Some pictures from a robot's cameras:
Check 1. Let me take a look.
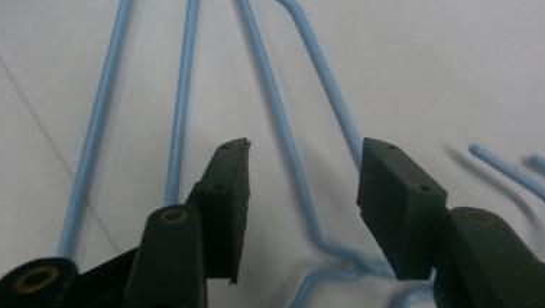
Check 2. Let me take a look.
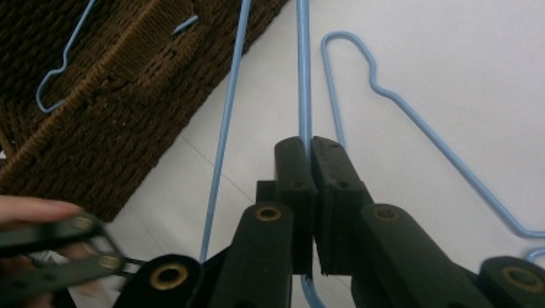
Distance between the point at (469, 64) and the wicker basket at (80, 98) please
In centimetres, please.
29.1 cm

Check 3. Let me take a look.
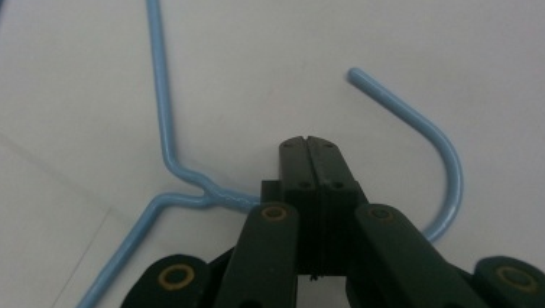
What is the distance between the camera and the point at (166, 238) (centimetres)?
11.5 cm

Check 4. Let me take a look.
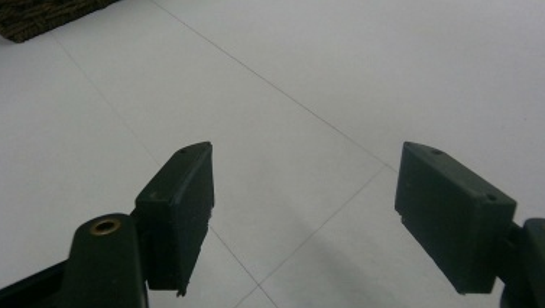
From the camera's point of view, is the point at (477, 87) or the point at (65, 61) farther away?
The point at (65, 61)

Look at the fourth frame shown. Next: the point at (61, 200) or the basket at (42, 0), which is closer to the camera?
The point at (61, 200)

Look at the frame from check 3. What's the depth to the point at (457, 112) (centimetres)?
10.7 cm

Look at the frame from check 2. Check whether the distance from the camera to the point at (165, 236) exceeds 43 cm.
No

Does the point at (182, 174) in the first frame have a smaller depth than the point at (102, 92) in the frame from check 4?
Yes

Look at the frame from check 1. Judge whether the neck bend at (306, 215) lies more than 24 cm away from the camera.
No

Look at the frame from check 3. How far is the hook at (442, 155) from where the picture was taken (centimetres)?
10.6 cm

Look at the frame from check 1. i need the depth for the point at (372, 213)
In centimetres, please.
9.1 cm

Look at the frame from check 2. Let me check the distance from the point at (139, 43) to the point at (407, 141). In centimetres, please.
21.6 cm

